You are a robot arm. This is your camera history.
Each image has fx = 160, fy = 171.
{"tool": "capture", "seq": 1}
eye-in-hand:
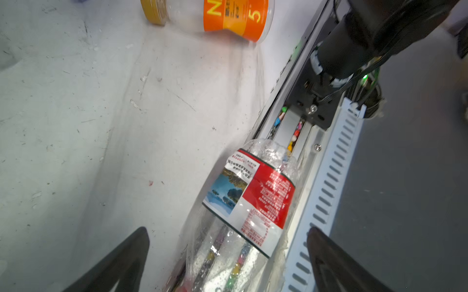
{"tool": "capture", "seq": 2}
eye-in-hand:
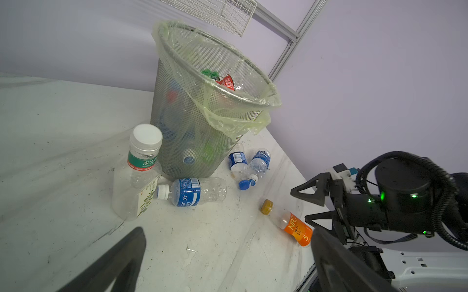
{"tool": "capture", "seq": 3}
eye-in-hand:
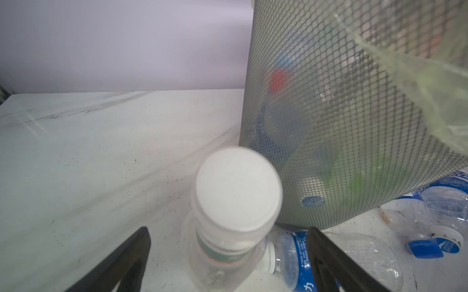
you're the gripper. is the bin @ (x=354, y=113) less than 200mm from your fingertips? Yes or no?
Yes
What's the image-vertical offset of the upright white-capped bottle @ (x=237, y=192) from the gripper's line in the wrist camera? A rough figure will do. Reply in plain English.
41mm up.
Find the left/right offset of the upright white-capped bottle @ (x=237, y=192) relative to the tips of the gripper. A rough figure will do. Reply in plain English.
For the upright white-capped bottle @ (x=237, y=192): 4mm to the right.
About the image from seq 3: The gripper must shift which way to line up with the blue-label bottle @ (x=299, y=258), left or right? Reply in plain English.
Right.
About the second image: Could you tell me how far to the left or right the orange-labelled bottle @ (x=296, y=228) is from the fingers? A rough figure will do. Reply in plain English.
About 192mm to the right, I think.
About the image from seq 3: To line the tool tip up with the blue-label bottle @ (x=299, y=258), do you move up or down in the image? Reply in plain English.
I'd say down.
